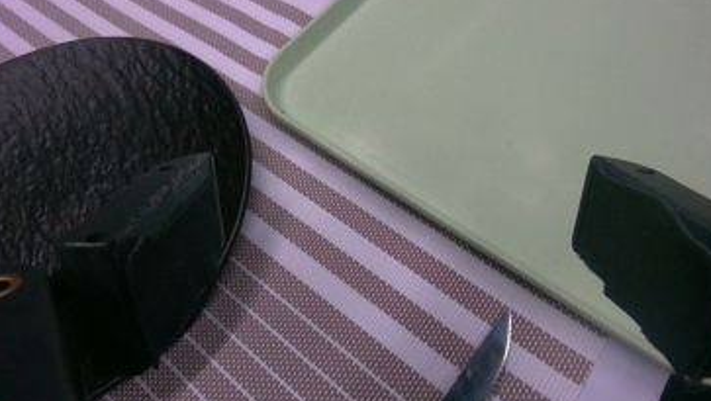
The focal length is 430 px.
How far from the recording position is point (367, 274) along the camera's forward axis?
19.7 cm

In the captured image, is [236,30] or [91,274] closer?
[91,274]

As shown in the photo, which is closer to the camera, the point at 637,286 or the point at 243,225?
the point at 637,286

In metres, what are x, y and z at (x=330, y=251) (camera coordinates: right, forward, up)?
(-0.012, 0.203, -0.024)

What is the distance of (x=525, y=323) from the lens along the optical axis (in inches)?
7.06

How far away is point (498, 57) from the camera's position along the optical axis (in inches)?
9.21

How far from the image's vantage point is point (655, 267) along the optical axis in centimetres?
7.7

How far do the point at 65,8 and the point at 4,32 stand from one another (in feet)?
0.136

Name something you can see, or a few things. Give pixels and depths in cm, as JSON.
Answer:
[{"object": "plate", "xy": [71, 141], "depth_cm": 22.8}]

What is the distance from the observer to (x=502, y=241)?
7.37 inches

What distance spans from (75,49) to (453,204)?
232mm

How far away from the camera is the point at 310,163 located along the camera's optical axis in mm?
225

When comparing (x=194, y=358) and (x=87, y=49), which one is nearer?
(x=194, y=358)

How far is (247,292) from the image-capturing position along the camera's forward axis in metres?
0.196

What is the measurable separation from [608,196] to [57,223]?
0.230 meters

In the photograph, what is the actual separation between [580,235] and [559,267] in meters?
0.093

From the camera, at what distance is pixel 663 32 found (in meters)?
0.230

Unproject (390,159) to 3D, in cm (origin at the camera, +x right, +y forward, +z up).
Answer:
(1.8, 21.2, 2.1)
